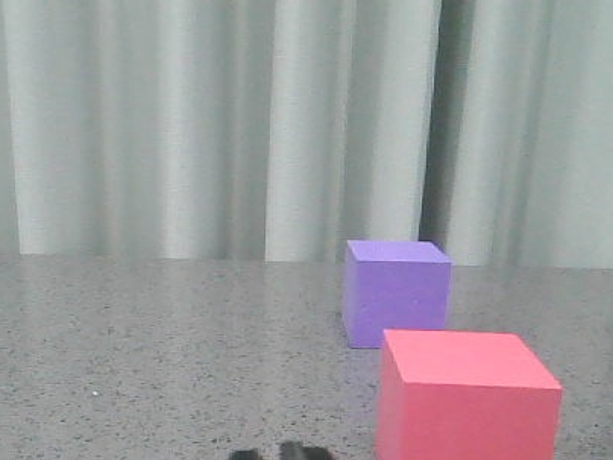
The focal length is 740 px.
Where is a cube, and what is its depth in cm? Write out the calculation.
Pixel: (468, 400)
Edge pixels: (378, 422), (556, 431)
Size in pixels = √((556 − 378)² + (431 − 422)²) = 178 px
True size ≈ 7.4 cm
Depth = focal length × true size / size in pixels = 740 × 7.4 / 178 = 30.8 cm
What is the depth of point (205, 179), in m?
0.696
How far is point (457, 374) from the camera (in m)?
0.289
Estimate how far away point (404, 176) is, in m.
0.692
